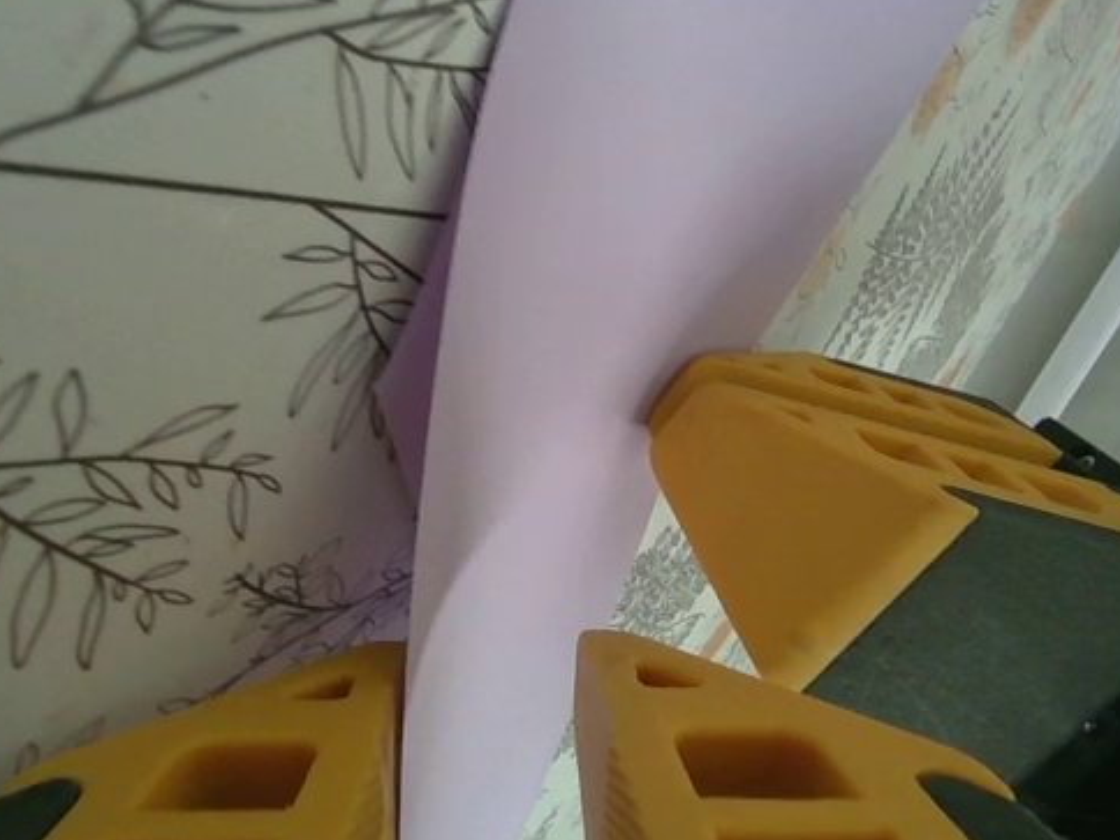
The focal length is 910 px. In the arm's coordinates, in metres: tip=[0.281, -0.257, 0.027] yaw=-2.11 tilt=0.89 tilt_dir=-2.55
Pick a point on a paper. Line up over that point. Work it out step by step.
Paper: at (787, 63)
Going straight down, the gripper lands at: (411, 609)
Error right in the picture: about 0.073 m
Error up in the picture: about 0.033 m
Picture right, in the arm's axes = (cos(yaw), sin(yaw)) = (cos(-2.11), sin(-2.11)) = (-0.513, -0.858)
Picture up, in the arm's axes = (-sin(yaw), cos(yaw)) = (0.858, -0.513)
Move = error right * picture right + error up * picture up = 0.073 * (-0.513, -0.858) + 0.033 * (0.858, -0.513) = (-0.009, -0.080) m
Goal = tip + move = (0.281, -0.257) + (-0.009, -0.080) = (0.272, -0.337) m
Distance to move = sqrt((-0.009)^2 + (-0.080)^2) = 0.081 m
Already lined up (within 0.02 m)? 0.081 >= 0.02, so no
